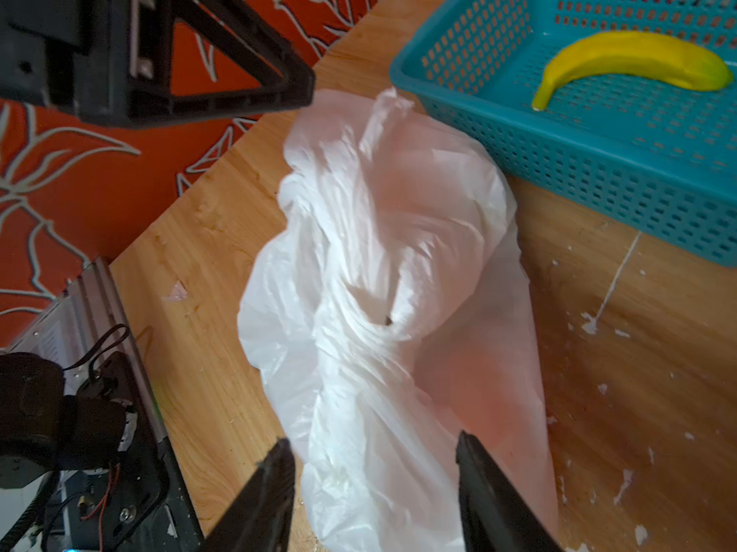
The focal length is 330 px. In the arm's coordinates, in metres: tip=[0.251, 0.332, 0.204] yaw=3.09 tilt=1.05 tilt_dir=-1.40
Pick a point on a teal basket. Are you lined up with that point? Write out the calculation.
Teal basket: pixel (666, 139)
Where the gripper would land if lowered straight down: (424, 460)
Offset right in the image ≈ 0.219 m
Offset up in the image ≈ 0.242 m
Image right, in the arm's axes = (cos(yaw), sin(yaw)) = (cos(3.09), sin(3.09)) = (-0.999, 0.052)
Image up, in the arm's axes = (-sin(yaw), cos(yaw)) = (-0.052, -0.999)
Move = offset right * image right + offset up * image up = 0.219 * (-0.999, 0.052) + 0.242 * (-0.052, -0.999) = (-0.231, -0.230) m
Goal = tip + move = (0.251, 0.332) + (-0.231, -0.230) = (0.020, 0.102) m
Length of the move = sqrt((-0.231)^2 + (-0.230)^2) = 0.326 m
Lined up (within 0.02 m)? 0.326 >= 0.02, so no
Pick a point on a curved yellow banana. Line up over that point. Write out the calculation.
Curved yellow banana: pixel (653, 56)
Where the gripper would land if lowered straight down: (424, 460)
Offset right in the image ≈ 0.228 m
Offset up in the image ≈ 0.316 m
Image right, in the arm's axes = (cos(yaw), sin(yaw)) = (cos(3.09), sin(3.09)) = (-0.999, 0.052)
Image up, in the arm's axes = (-sin(yaw), cos(yaw)) = (-0.052, -0.999)
Move = offset right * image right + offset up * image up = 0.228 * (-0.999, 0.052) + 0.316 * (-0.052, -0.999) = (-0.244, -0.304) m
Goal = tip + move = (0.251, 0.332) + (-0.244, -0.304) = (0.007, 0.028) m
Length of the move = sqrt((-0.244)^2 + (-0.304)^2) = 0.390 m
Lined up to begin with (within 0.02 m)? 0.390 >= 0.02, so no
